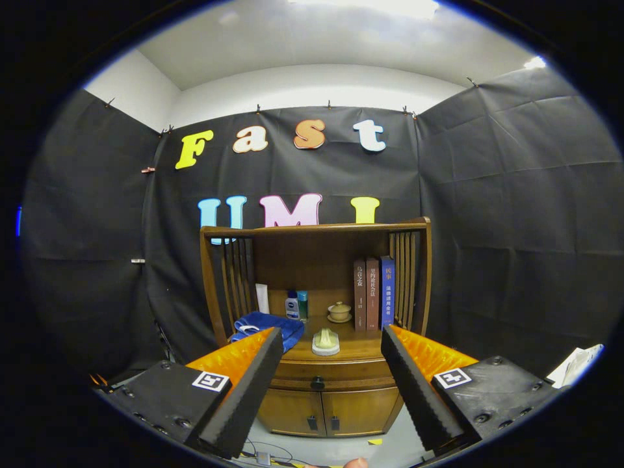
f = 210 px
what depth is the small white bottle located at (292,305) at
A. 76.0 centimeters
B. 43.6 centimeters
A. 76.0 centimeters
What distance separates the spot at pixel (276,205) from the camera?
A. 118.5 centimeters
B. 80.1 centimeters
A. 118.5 centimeters
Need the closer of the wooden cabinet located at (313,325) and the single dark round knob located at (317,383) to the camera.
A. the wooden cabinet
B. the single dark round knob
B. the single dark round knob
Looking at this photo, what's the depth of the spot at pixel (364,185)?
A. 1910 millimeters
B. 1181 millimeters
B. 1181 millimeters
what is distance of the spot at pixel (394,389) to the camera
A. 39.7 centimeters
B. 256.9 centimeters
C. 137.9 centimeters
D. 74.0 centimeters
A. 39.7 centimeters
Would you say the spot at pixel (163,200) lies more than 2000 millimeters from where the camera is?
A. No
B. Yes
A. No
